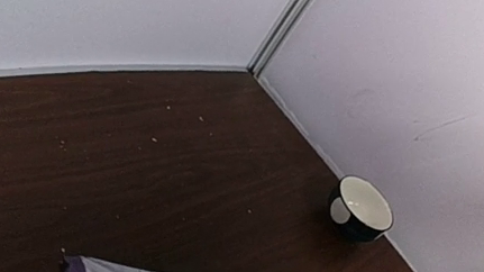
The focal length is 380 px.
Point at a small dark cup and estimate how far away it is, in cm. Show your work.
Position in the image: (361, 214)
Opposite edges: (335, 188), (382, 234)
Span in pixels = sqrt((382 - 335)**2 + (234 - 188)**2) = 66 px
Real span ~ 10.3 cm
Distance = focal length * real span / span in pixels = 380 * 10.3 / 66 = 59.3 cm
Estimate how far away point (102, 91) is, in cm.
51.8
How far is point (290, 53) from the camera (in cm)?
82.4
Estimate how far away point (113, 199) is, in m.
0.413
